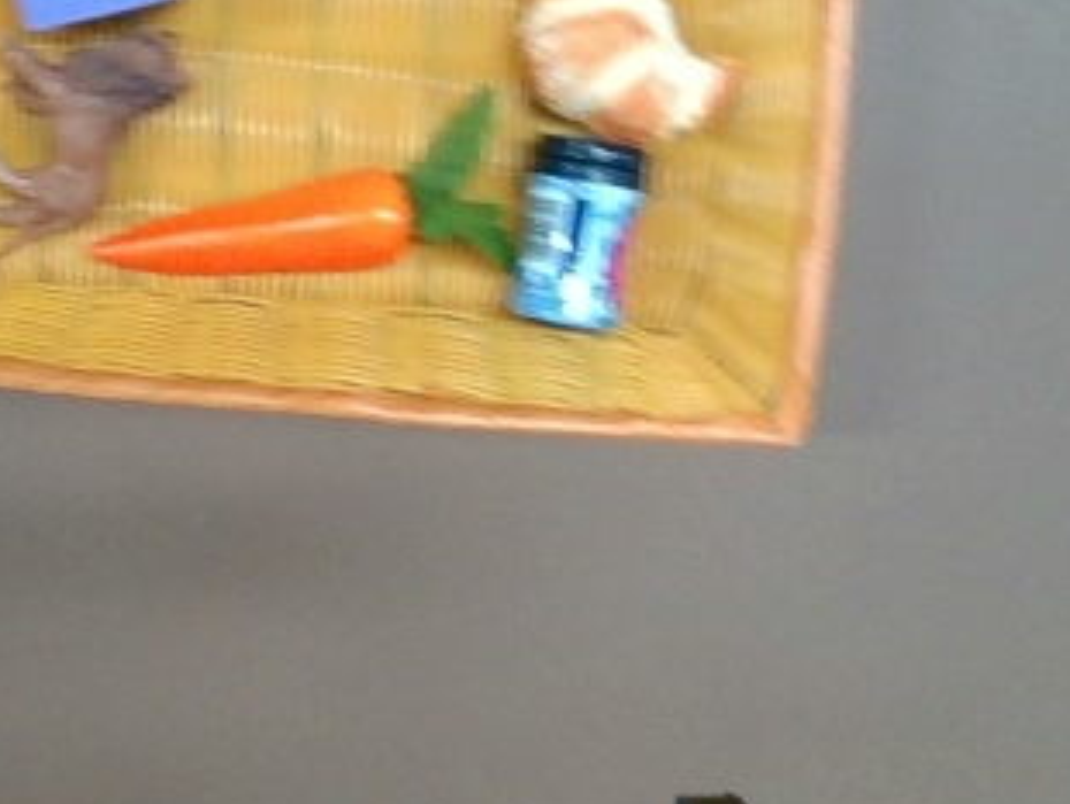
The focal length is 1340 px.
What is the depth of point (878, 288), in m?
0.600
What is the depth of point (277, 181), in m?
0.601
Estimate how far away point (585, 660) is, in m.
0.628
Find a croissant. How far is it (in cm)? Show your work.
Position in the image: (626, 22)
Opposite edges: (521, 60), (673, 16)
Span in pixels = sqrt((673 - 521)^2 + (60 - 16)^2) = 158 px
Physical span: about 6.6 cm
Depth = focal length * physical span / span in pixels = 1340 * 6.6 / 158 = 56.0 cm
